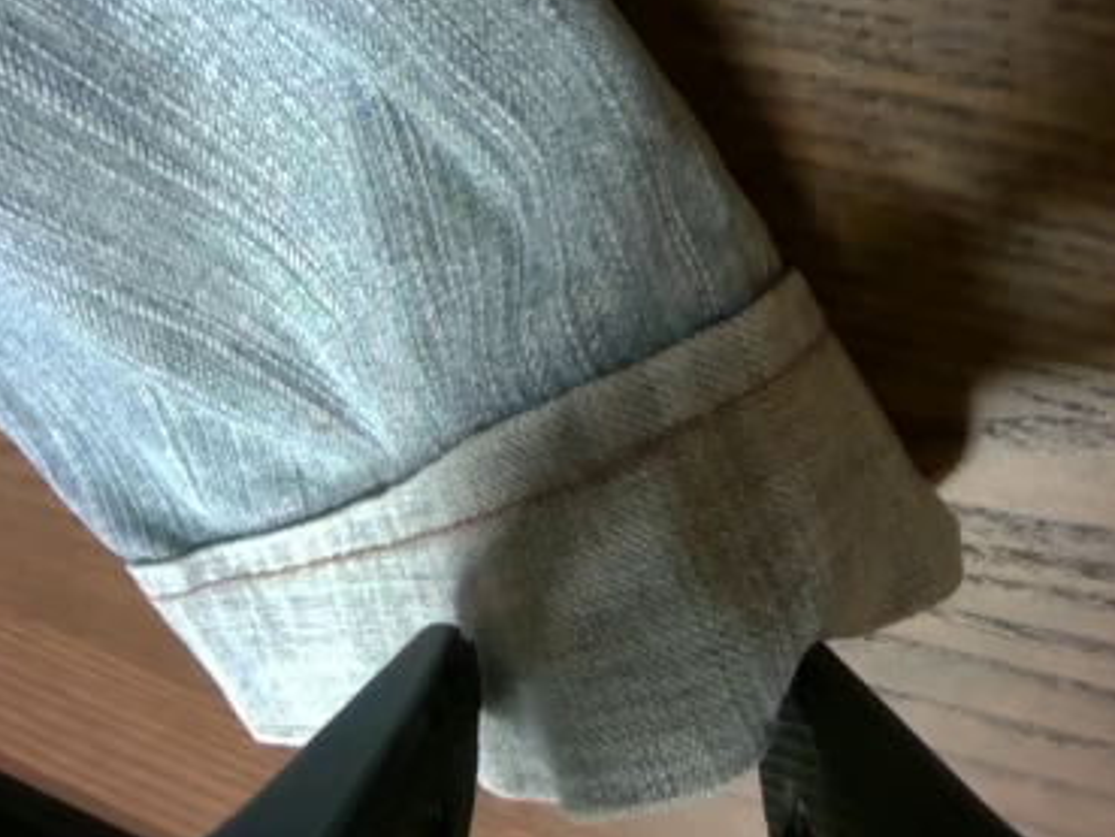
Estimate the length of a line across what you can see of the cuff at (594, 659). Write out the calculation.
True span ~ 4.1 cm
Opposite edges: (493, 431), (658, 804)
Span in pixels = sqrt((658 - 493)**2 + (804 - 431)**2) = 408 px
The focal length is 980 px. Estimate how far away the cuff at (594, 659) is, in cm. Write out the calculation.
Distance from the camera = focal length * true span / span in pixels = 980 * 4.1 / 408 = 9.8 cm
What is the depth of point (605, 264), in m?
0.096
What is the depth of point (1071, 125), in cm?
9.0
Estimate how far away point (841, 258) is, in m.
0.105
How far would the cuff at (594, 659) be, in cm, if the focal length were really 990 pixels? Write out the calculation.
Distance from the camera = focal length * true span / span in pixels = 990 * 4.1 / 408 = 9.9 cm
